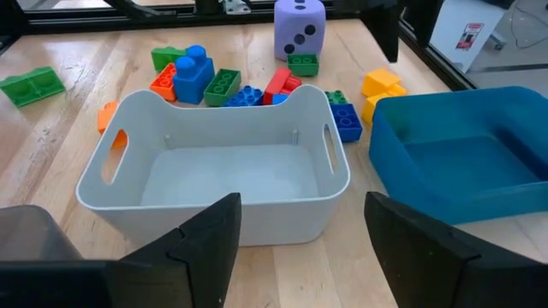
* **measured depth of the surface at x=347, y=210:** 27.4 cm.
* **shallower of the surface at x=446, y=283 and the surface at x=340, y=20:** The surface at x=446, y=283.
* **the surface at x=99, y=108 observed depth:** 38.0 cm.
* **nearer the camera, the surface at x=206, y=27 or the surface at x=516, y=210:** The surface at x=516, y=210.
